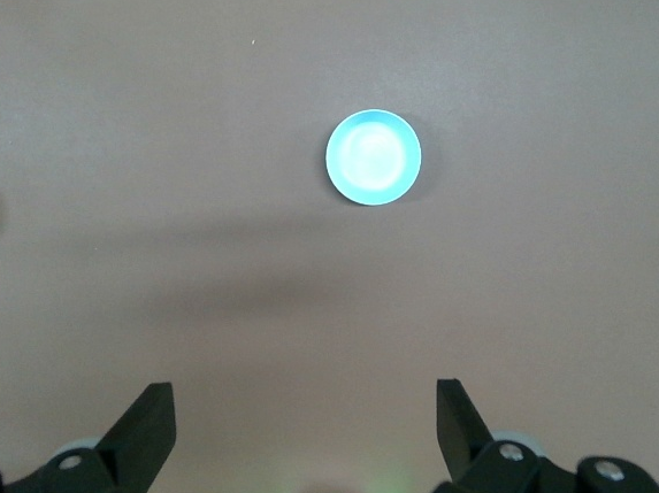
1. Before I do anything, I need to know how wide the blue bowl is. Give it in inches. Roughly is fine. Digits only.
5
